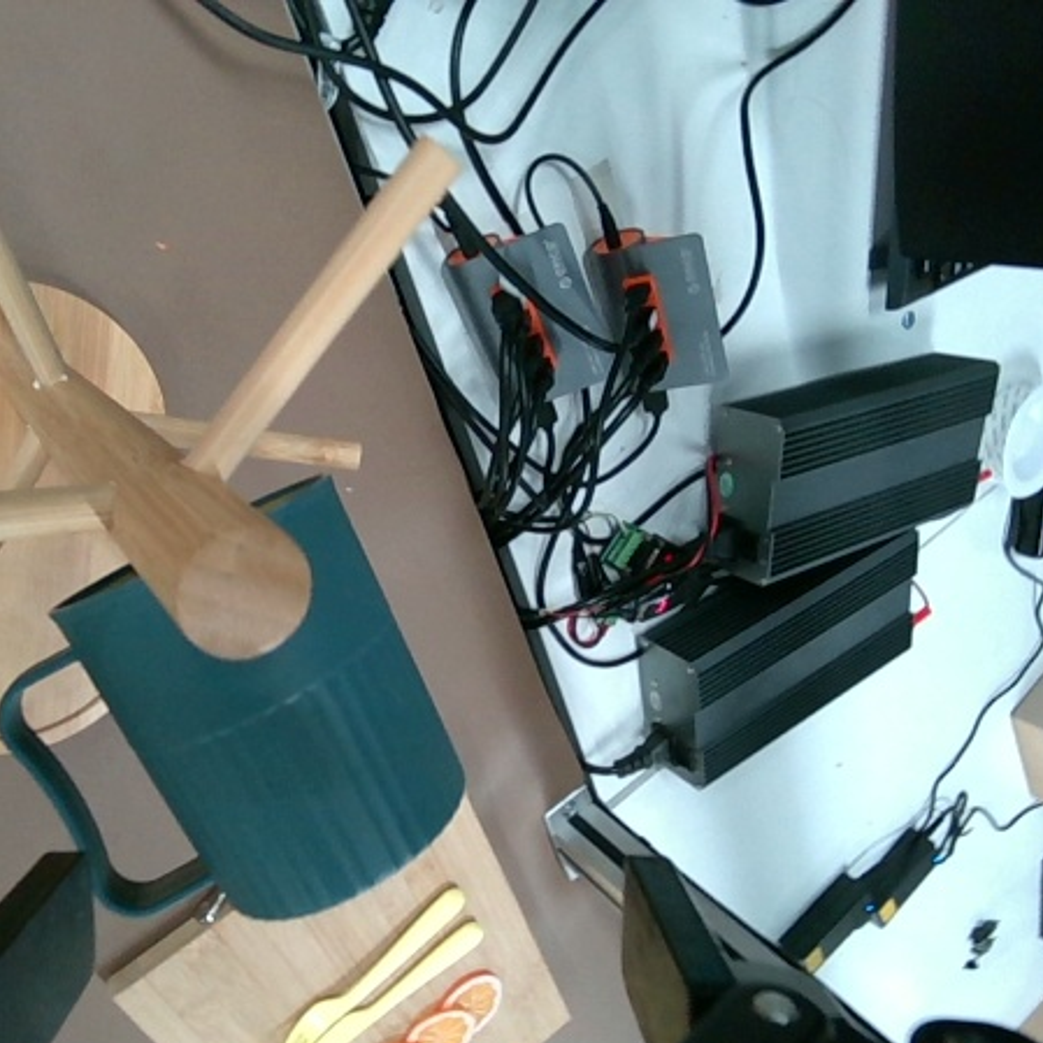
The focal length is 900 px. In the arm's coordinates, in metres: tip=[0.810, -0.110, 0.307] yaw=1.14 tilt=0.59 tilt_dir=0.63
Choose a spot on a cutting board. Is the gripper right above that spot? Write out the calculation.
Cutting board: at (217, 993)
Spot straight below the gripper: (245, 762)
Error right in the image: about 0.044 m (measured parallel to the ground, though from here the point appears left of the landing spot)
Error up in the image: about -0.312 m
Image right, in the arm's axes = (cos(yaw), sin(yaw)) = (cos(1.14), sin(1.14)) = (0.418, 0.909)
Image up, in the arm's axes = (-sin(yaw), cos(yaw)) = (-0.909, 0.418)
Move = error right * image right + error up * image up = 0.044 * (0.418, 0.909) + (-0.312) * (-0.909, 0.418) = (0.302, -0.090) m
New position = tip + move = (0.810, -0.110) + (0.302, -0.090) = (1.112, -0.200) m
Distance to move = sqrt(0.302^2 + (-0.090)^2) = 0.315 m
Lined up (within 0.02 m)? 0.315 >= 0.02, so no
